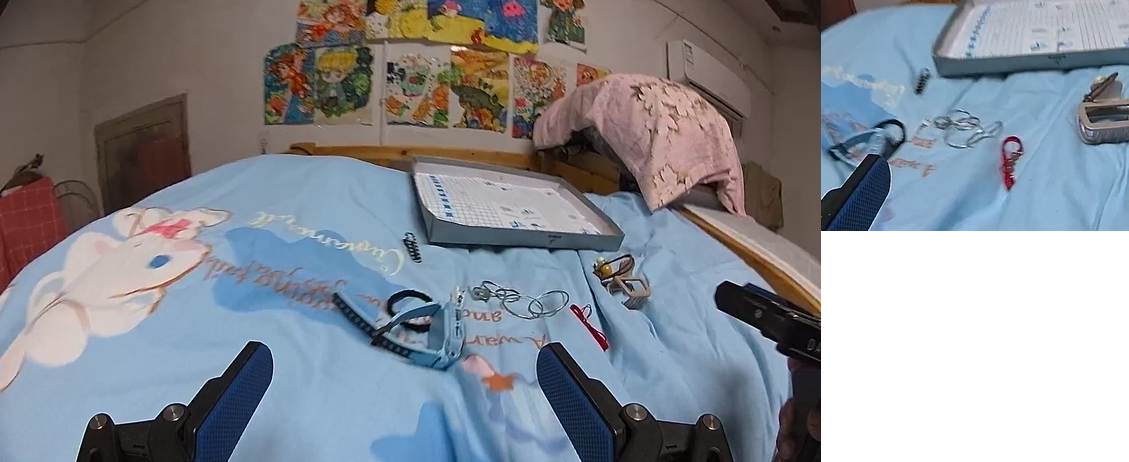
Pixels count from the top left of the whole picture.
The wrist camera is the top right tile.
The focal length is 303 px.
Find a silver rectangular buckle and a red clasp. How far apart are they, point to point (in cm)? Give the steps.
Silver rectangular buckle: at (1111, 128), depth ≈ 26.6 cm
Red clasp: at (1010, 162), depth ≈ 26.8 cm
Difference in the image plane ≈ 9.8 cm
Depth difference = 26.8 − 26.6 = 0.2 cm
Straight-line distance = √(difference in the image plane² + depth difference²) = √(9.8² + 0.2²) = 9.8 cm
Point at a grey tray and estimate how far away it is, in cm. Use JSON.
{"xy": [1052, 59], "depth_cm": 40.5}
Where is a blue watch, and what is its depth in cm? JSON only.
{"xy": [870, 143], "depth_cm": 30.7}
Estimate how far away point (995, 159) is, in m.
0.272
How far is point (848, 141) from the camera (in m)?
0.310
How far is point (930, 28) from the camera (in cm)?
56.0
